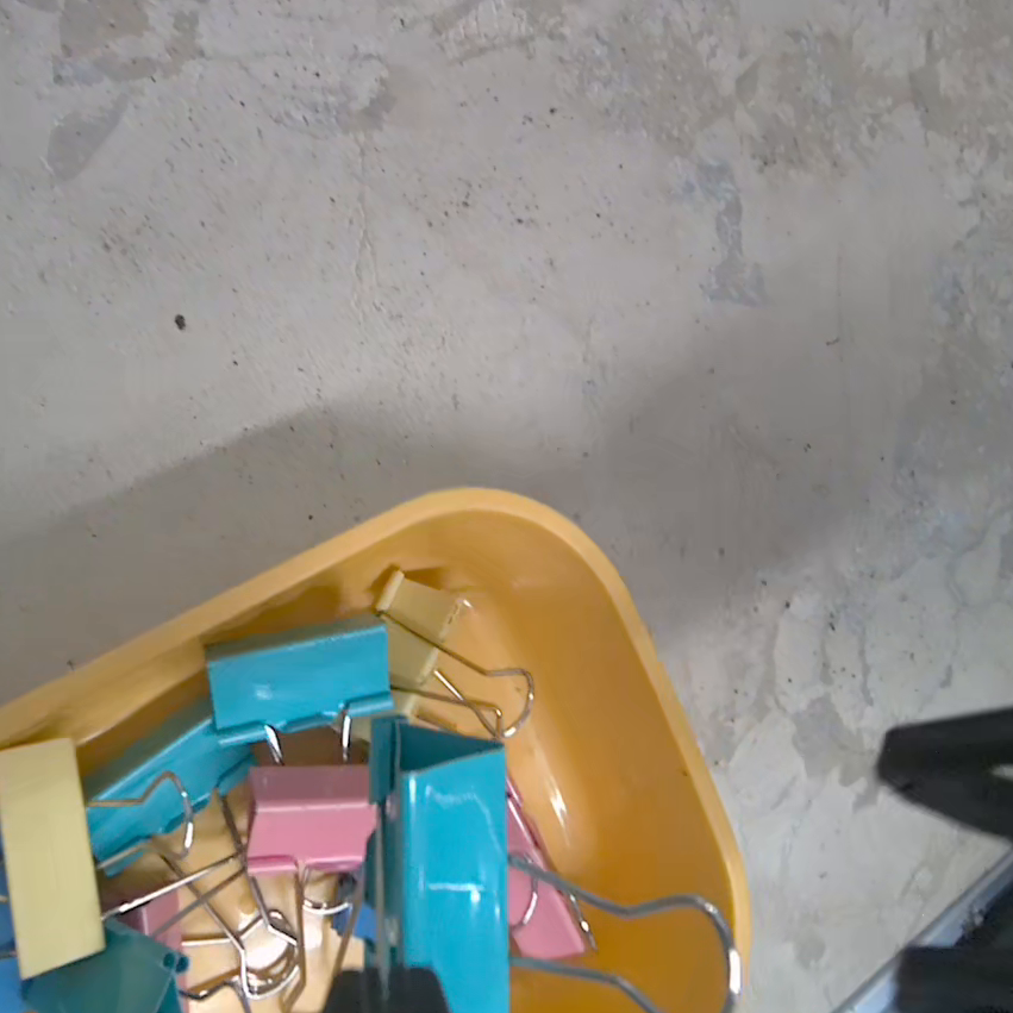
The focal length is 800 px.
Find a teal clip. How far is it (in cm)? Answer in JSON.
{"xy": [305, 677], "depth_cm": 22.2}
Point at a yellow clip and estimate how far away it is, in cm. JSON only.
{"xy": [36, 771], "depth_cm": 19.8}
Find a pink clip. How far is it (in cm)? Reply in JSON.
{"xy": [313, 801], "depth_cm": 21.6}
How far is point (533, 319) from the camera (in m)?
0.288
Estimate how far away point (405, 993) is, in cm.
8.6
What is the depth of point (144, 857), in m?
0.229
